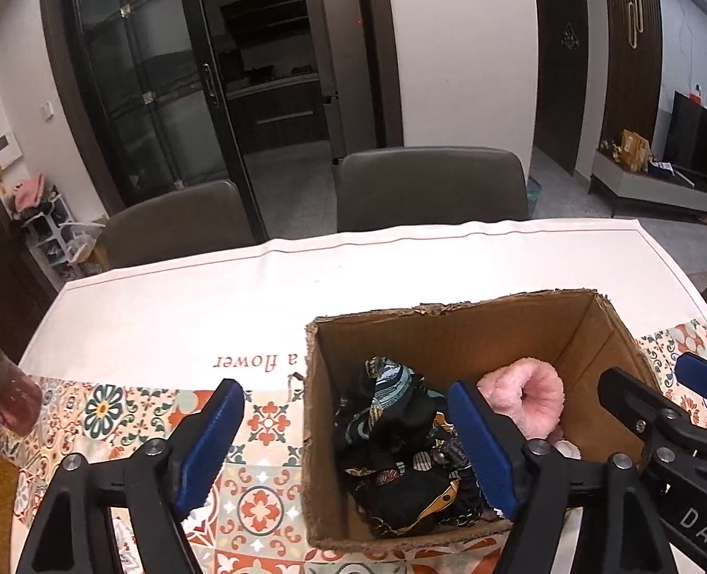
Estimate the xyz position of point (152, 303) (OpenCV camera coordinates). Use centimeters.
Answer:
(-36.6, 2.6, 49.9)

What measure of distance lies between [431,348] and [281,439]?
0.19 metres

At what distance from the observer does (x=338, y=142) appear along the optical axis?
4.836 ft

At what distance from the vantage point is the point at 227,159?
1335 mm

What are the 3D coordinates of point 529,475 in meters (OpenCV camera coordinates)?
(0.045, 0.047, 0.061)

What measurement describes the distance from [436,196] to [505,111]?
91.4 centimetres

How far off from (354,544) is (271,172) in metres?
2.96

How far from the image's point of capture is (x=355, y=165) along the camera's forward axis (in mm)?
563

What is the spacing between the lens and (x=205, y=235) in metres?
0.59

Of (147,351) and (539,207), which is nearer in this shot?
(147,351)

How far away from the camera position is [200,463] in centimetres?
6.9

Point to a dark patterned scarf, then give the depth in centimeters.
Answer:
[392, 445], 19.8 centimeters

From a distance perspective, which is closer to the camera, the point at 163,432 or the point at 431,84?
the point at 163,432

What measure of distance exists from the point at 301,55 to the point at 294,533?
3.69m

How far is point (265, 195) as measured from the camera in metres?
2.37

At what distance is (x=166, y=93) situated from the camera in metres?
1.09

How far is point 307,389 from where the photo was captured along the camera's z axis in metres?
0.18

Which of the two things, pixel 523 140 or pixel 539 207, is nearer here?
pixel 523 140
